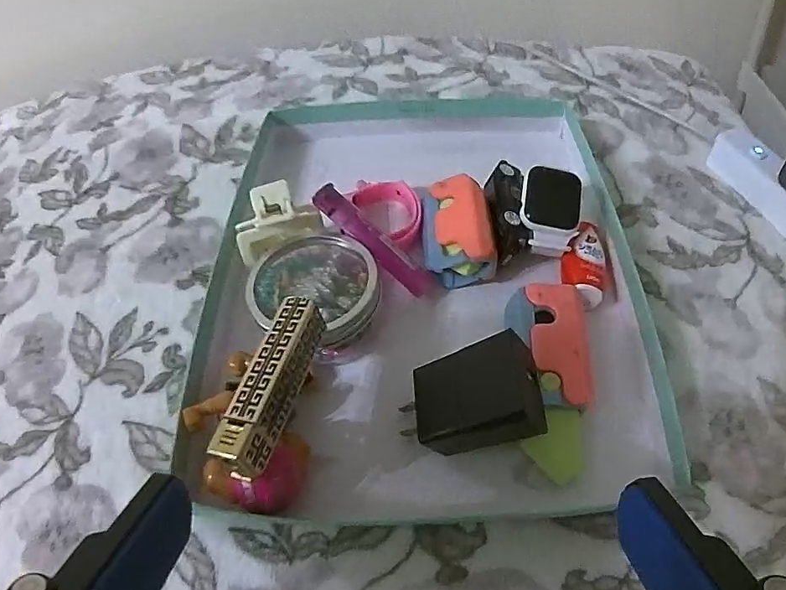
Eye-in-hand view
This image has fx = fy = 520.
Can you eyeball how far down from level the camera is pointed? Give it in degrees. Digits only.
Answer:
52
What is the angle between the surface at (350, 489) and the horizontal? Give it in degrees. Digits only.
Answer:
1
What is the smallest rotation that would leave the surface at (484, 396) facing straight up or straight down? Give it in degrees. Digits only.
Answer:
33
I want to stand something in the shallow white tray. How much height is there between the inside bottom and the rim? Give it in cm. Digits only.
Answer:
2.2
